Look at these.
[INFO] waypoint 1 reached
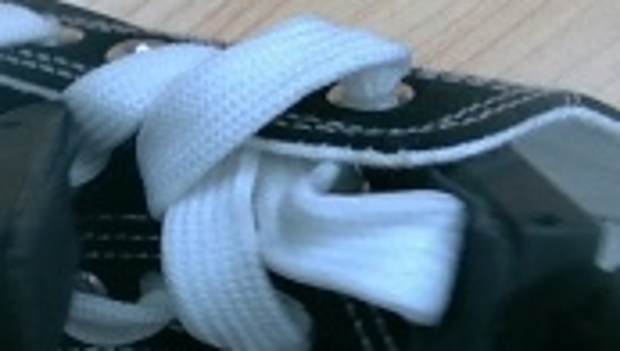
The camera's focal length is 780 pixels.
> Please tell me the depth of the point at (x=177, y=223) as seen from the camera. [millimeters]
98
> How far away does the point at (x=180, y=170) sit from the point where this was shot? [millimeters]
98
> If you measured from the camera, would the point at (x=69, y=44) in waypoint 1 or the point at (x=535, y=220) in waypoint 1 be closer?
point at (x=535, y=220) in waypoint 1
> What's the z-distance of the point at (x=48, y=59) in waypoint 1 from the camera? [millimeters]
117
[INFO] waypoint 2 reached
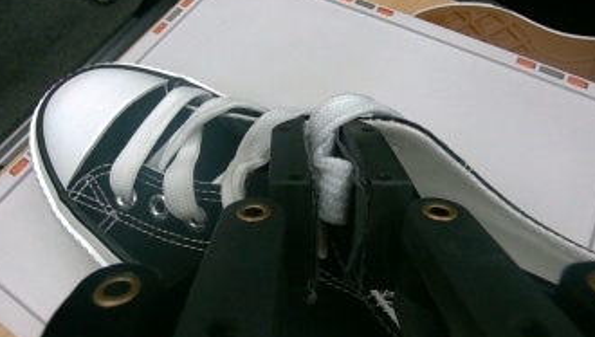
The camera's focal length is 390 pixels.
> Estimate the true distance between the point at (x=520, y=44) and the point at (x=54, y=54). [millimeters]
1471
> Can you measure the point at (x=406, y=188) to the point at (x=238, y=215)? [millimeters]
35
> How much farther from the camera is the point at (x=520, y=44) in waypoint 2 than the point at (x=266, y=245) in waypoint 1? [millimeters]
265
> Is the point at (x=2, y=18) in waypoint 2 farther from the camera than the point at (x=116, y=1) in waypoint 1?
yes
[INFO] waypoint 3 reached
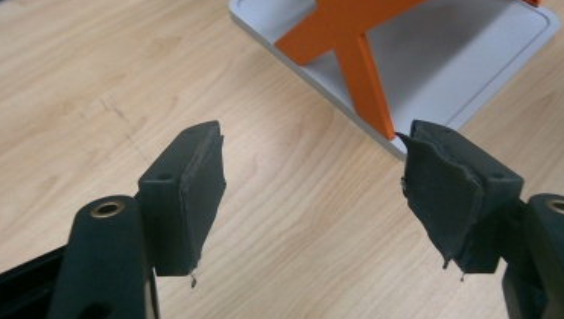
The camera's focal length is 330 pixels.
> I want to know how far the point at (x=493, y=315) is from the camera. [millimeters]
217
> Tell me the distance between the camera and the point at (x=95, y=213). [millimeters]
74
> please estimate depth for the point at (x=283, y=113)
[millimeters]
295
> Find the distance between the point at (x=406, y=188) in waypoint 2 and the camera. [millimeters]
83
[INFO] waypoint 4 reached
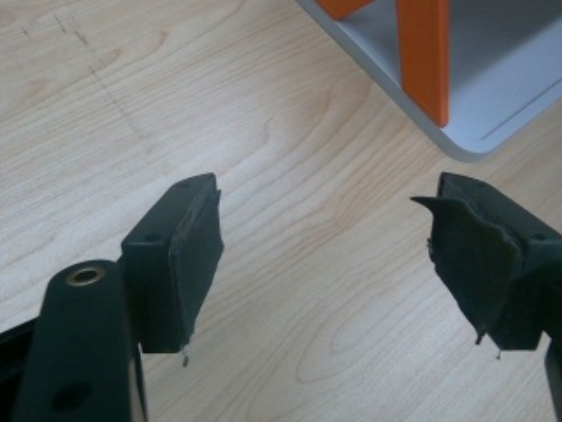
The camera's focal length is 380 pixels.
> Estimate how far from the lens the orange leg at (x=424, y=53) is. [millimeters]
219
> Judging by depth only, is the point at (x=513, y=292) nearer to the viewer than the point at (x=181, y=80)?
yes
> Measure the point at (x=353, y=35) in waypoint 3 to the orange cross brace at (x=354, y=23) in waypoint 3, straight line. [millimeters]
10
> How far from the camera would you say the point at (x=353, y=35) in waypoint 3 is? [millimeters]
220
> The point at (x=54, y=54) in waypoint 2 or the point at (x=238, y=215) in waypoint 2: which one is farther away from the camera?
point at (x=54, y=54) in waypoint 2
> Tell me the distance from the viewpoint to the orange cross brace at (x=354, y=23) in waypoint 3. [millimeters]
212
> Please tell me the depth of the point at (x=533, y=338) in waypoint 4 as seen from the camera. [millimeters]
76
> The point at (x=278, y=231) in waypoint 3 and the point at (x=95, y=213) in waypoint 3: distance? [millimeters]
183
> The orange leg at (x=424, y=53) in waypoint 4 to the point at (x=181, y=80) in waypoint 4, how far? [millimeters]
150
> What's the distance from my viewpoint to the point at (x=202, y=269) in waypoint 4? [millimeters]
96
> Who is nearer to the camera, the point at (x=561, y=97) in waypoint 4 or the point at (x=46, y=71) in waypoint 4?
point at (x=46, y=71) in waypoint 4
